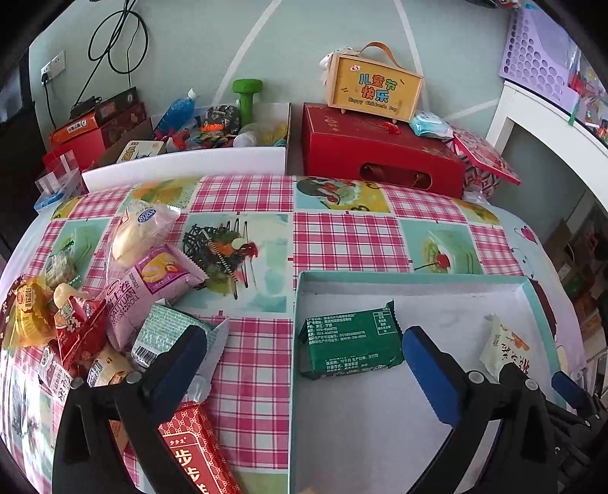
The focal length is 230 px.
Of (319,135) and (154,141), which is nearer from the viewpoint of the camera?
(319,135)

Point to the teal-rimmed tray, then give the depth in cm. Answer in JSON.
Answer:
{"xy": [414, 276], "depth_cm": 19.3}

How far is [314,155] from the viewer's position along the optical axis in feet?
1.174

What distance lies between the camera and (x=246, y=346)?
17.4 cm

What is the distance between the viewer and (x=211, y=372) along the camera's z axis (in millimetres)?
150

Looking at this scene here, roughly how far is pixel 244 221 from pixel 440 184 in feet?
1.265

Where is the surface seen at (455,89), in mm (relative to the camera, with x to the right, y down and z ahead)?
(436, -494, 420)

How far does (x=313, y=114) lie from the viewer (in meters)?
0.416

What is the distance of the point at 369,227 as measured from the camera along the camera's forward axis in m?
0.258

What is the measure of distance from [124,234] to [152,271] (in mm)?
53

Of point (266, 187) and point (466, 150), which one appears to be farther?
point (466, 150)

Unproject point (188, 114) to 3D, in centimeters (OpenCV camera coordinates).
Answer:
(-28.2, -36.2, 44.1)

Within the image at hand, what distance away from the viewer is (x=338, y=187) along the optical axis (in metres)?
0.295

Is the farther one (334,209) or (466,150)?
(466,150)

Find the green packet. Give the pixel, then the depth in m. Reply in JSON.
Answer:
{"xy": [352, 344], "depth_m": 0.152}

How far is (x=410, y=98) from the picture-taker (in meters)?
0.396

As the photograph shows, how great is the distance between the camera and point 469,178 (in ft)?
1.460

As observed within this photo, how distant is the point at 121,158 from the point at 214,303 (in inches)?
17.24

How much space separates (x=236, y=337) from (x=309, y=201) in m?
0.176
